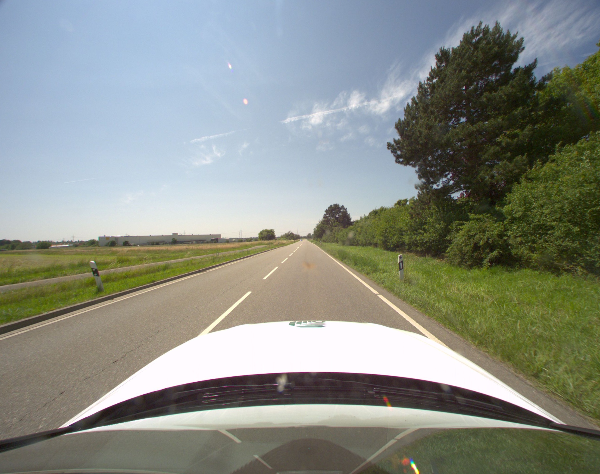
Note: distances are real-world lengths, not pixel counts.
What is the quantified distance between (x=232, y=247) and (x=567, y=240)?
42072 mm

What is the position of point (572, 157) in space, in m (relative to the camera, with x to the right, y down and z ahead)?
(8.55, -2.47, 7.16)

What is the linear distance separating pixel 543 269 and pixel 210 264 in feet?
52.0

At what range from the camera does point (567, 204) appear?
5.89 metres

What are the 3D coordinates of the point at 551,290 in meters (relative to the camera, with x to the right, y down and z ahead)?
(5.81, 1.27, 5.29)

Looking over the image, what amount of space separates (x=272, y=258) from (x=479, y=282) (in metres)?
14.5

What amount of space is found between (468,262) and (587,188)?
3929mm

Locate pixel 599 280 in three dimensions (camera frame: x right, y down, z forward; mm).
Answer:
(7290, 1082, 5540)

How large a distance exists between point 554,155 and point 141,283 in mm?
16041

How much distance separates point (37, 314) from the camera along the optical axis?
5.01 meters

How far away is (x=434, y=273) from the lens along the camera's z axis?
8.00 metres

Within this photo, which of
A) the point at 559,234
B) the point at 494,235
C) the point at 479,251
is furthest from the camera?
the point at 479,251

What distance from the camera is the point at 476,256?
871cm

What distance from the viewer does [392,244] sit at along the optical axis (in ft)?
59.4

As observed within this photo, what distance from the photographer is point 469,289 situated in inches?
225

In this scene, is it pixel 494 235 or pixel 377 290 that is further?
pixel 494 235

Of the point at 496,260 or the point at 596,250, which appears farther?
the point at 496,260

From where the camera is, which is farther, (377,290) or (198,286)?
(198,286)

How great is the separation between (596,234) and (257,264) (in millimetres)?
13580

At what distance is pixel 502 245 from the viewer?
26.9 feet

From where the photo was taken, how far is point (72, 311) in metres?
5.51

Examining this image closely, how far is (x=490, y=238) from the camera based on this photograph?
8.10m

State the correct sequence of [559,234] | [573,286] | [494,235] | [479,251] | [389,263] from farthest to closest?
[389,263]
[479,251]
[494,235]
[559,234]
[573,286]
